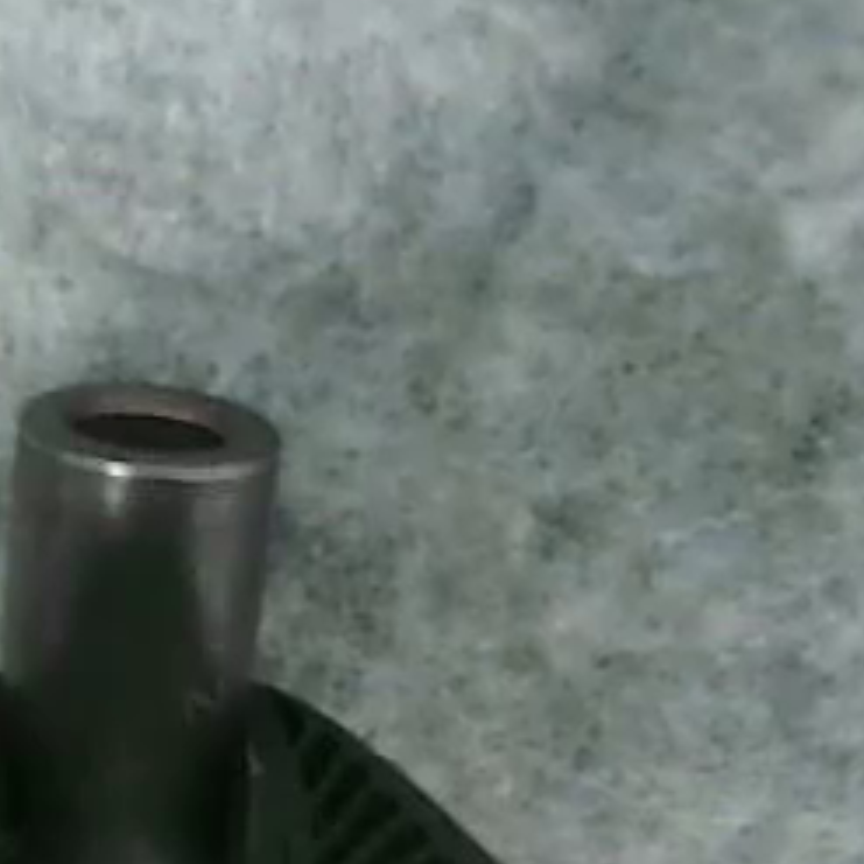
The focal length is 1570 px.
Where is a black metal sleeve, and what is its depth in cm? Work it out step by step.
Position in the image: (131, 578)
Edges: (3, 638), (254, 657)
Size in the image = √((254 - 3)² + (657 - 638)²) = 252 px
Physical size ≈ 1.8 cm
Depth = focal length × physical size / size in the image = 1570 × 1.8 / 252 = 11.2 cm
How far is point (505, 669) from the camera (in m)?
0.128
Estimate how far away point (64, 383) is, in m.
0.122
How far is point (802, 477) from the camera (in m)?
0.125
